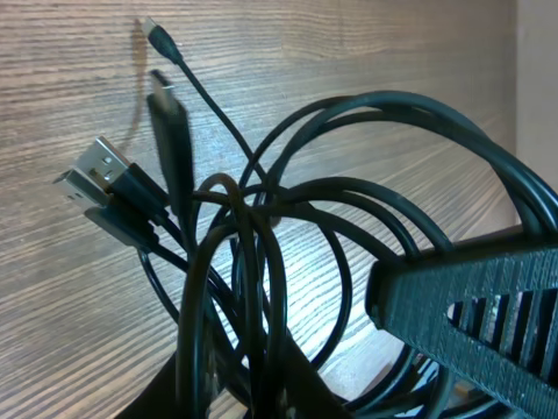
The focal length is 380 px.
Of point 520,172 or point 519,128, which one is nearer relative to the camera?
point 520,172

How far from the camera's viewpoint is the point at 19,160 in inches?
6.31

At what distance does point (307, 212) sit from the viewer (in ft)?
0.39

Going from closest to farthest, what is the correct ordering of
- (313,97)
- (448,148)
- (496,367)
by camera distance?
(496,367), (313,97), (448,148)

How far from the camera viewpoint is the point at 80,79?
0.18m

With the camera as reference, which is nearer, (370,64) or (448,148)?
(370,64)

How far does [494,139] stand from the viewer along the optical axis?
0.60 meters

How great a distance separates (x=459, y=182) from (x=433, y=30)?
0.643ft

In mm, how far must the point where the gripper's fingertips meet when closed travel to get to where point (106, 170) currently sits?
65

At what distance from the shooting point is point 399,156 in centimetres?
40.2

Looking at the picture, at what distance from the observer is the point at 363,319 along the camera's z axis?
38.1 centimetres

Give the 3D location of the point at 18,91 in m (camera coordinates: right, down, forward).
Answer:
(-0.117, -0.053, 0.158)

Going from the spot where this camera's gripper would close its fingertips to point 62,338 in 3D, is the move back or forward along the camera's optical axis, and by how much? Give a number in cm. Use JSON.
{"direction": "forward", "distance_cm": 8.5}

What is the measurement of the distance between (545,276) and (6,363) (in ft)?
0.68

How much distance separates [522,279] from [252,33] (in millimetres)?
222

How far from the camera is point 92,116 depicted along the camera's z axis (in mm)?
182

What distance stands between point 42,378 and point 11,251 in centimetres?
6.6

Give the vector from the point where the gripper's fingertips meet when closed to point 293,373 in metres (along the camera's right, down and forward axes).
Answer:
(0.012, -0.004, -0.025)

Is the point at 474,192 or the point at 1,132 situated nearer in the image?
the point at 1,132

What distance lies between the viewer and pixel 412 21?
398 mm

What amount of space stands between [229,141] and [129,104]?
69mm

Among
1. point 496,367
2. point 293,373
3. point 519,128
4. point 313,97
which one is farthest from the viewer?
point 519,128

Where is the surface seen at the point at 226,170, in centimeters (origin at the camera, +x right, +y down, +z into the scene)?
(-3.5, -2.5, 24.5)

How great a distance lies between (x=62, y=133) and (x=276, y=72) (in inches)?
6.01

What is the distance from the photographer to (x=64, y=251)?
177 mm

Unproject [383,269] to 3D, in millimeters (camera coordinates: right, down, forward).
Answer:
(26, 15, 97)

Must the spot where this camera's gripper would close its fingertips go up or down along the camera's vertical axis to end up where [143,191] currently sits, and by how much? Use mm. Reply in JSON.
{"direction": "up", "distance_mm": 40}
